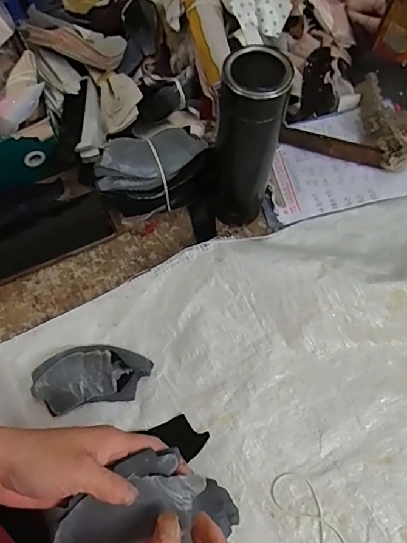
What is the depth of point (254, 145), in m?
0.448
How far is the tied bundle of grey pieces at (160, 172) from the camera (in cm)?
53.5
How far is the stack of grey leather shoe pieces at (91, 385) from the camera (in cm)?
47.0
